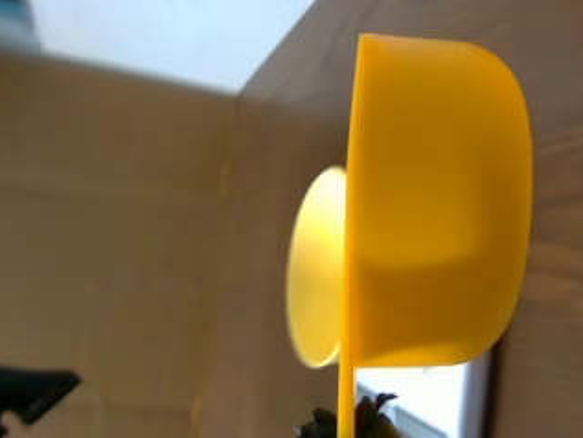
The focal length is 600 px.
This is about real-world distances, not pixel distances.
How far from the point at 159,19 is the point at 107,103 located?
266 mm

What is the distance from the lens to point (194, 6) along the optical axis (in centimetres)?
84.7

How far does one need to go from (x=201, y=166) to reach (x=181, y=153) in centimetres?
4.4

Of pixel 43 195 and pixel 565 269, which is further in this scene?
pixel 43 195

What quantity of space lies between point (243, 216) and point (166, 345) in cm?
32.8

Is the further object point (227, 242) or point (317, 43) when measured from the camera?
point (227, 242)

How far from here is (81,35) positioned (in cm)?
101.2

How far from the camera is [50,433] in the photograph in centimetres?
106.5

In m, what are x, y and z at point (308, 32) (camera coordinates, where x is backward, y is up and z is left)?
(-0.765, 0.234, -0.023)

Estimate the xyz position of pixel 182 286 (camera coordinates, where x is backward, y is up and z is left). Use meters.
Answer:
(-1.140, -0.128, 0.202)

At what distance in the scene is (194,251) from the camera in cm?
114.8

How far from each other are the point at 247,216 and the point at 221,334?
218 mm

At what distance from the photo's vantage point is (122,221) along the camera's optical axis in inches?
43.86

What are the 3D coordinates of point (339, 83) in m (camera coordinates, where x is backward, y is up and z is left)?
(-0.629, 0.140, -0.051)

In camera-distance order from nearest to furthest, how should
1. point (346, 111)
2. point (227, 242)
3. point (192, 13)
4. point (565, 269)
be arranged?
point (565, 269)
point (346, 111)
point (192, 13)
point (227, 242)

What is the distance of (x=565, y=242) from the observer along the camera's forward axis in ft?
0.926

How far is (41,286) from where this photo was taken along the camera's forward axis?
107.3 cm

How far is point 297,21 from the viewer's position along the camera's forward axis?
83.1cm

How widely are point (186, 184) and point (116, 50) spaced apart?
262 millimetres

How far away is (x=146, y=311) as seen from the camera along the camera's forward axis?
111.8 cm

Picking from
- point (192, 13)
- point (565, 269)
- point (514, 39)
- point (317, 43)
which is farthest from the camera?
point (192, 13)

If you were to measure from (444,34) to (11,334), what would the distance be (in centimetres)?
92.7

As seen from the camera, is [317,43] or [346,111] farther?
[317,43]
